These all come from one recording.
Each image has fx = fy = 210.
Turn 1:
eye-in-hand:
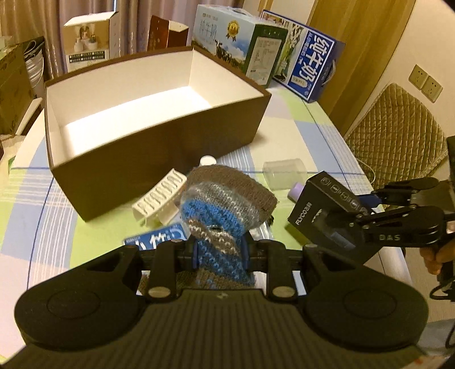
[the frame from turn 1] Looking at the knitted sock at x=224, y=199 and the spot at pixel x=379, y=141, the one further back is the spot at pixel x=379, y=141.
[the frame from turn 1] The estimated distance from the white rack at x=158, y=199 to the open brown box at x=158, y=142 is 7.2 cm.
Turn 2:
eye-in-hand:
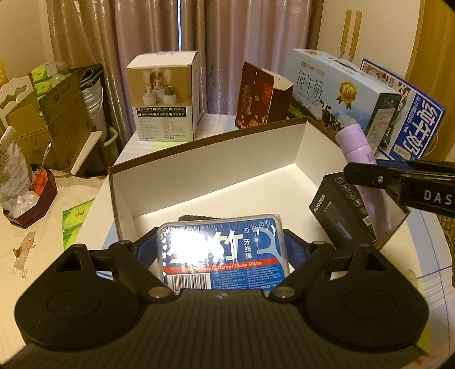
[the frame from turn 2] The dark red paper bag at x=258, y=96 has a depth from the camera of 40.8 cm.
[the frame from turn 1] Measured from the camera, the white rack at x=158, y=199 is 26.2 cm away.
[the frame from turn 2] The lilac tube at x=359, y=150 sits 15.8 cm from the camera.
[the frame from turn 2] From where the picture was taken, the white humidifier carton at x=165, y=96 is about 39.1 cm away.
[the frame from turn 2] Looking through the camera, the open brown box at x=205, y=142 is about 29.4 cm away.
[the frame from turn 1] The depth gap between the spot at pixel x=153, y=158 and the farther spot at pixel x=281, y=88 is 35.7 cm.
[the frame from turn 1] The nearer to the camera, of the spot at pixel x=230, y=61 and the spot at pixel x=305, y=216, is the spot at pixel x=305, y=216.
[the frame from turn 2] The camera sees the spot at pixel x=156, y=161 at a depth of 27.5 cm.
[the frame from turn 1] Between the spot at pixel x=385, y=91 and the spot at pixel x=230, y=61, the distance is 72.0 cm.
